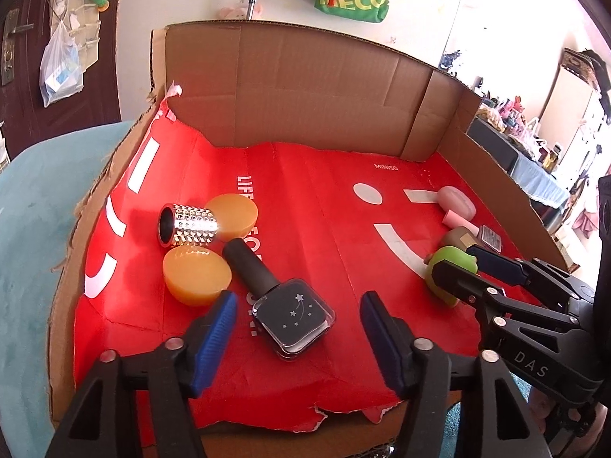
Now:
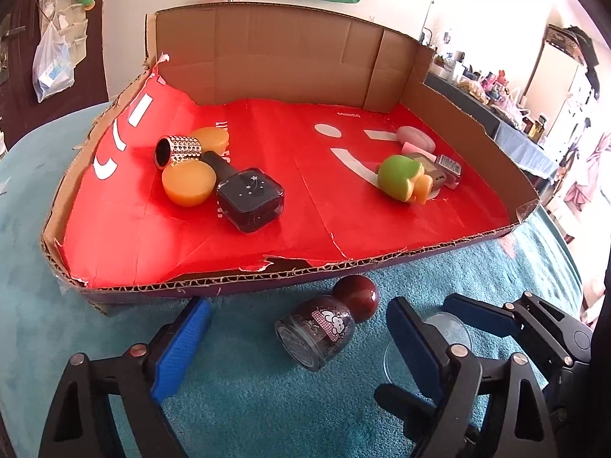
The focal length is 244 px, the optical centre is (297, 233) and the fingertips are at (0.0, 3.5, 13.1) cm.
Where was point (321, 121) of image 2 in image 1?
[358, 178]
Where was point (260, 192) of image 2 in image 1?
[308, 321]
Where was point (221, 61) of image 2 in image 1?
[245, 94]
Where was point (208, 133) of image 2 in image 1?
[231, 207]
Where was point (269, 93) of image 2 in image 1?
[298, 136]
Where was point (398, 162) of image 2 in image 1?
[456, 258]
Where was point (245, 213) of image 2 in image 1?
[292, 353]
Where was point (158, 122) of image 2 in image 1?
[166, 175]
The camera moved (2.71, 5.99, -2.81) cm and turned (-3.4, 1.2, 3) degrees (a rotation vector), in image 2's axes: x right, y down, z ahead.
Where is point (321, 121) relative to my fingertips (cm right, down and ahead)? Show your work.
Same point in image 1: (358, 178)
Lens distortion: too large to triangulate
Depth by eye ≈ 27.2 cm
Right of the camera ≈ 2.9 cm
Down from the camera ≈ -13.6 cm
From the fingertips = (right, down, depth) - fingertips = (2.9, -13.6, 27.2) - (0.0, 3.5, 13.1) = (2.9, -17.1, 14.1) cm
Between the fingers? no
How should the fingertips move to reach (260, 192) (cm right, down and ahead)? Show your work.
Same point in image 1: (308, 321)
Lens distortion: small
Corrected for the turn = (308, 321) rotated by (3.4, -1.2, -3) degrees = (307, 304)
Shift in y = 304 - 192 = 112 px
Pixels from centre = 304 - 233 = 71 px
Depth = (focal length · move down - pixels from centre · move ahead) / shift = (244 · 5.99 - 71 · (-2.81)) / 112 = (1461.56 - (-199.51)) / 112 = 1661.07 / 112 = 14.8 cm
Right of the camera = (x - centre x) · depth / focal length = (260 - 297) · 14.8 / 244 = -2.2 cm
Down from the camera = (y - centre y) · depth / focal length = (192 - 233) · 14.8 / 244 = -2.5 cm
From the fingertips = (right, down, depth) - fingertips = (-2.2, -2.5, 14.8) - (0.0, 3.5, 13.1) = (-2.2, -6.0, 1.7) cm
Between the fingers? no
